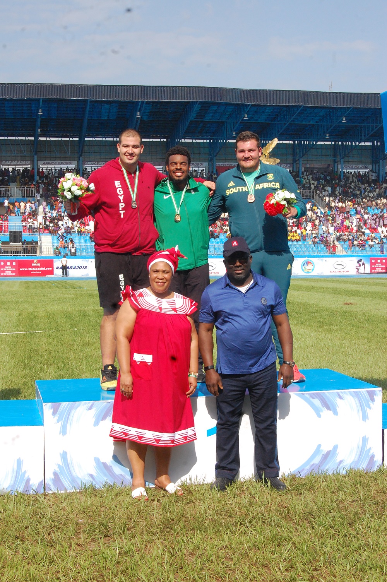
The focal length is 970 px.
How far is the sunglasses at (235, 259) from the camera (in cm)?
665.0
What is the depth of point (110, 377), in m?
7.236
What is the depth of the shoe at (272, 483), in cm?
667.0
